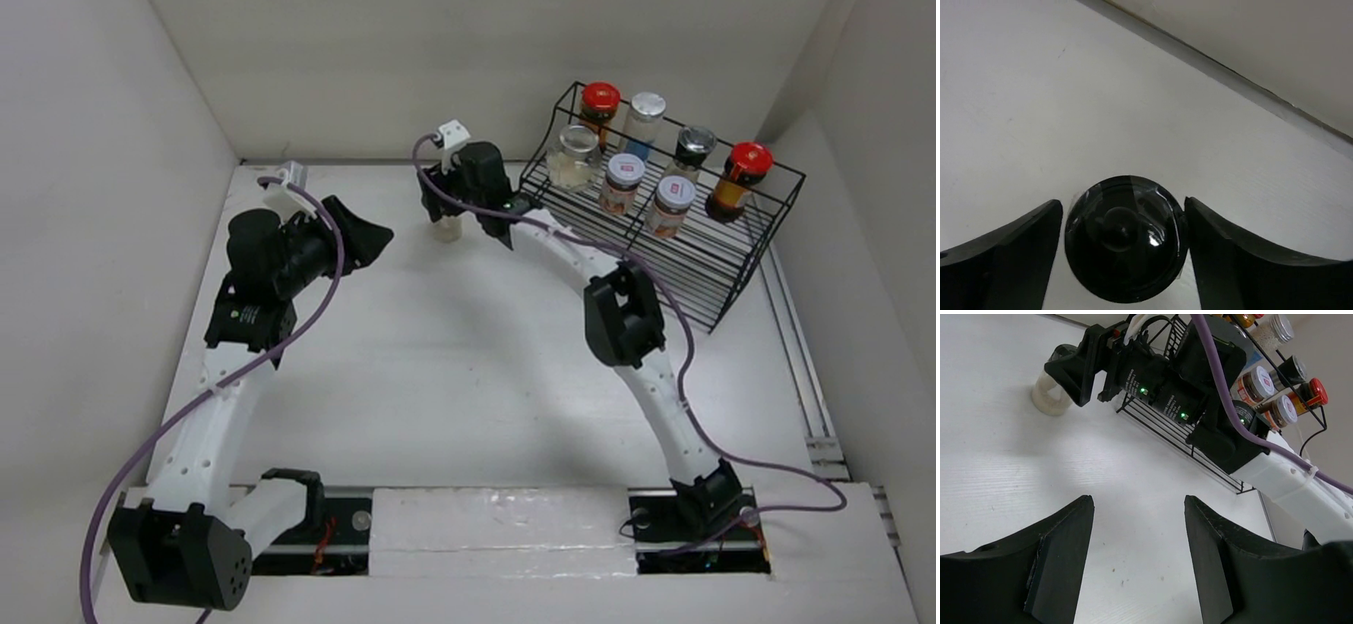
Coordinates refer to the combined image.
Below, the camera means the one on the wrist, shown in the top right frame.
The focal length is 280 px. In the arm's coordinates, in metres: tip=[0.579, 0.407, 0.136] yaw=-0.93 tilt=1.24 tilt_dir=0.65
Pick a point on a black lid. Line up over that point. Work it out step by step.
Black lid: pixel (1125, 246)
Going straight down, the gripper lands at: (1122, 204)
Error right in the picture ≈ 0.003 m
Error up in the picture ≈ -0.025 m
Picture right, in the arm's axes = (cos(yaw), sin(yaw)) = (cos(-0.93), sin(-0.93)) = (0.598, -0.802)
Picture up, in the arm's axes = (-sin(yaw), cos(yaw)) = (0.802, 0.598)
Move = error right · picture right + error up · picture up = 0.003 · (0.598, -0.802) + (-0.025) · (0.802, 0.598) = (-0.018, -0.017) m
New position = tip + move = (0.579, 0.407) + (-0.018, -0.017) = (0.561, 0.390) m
Length of the move = √((-0.018)² + (-0.017)²) = 0.025 m
Lined up to begin with (within 0.02 m)? 0.025 ≥ 0.02, so no
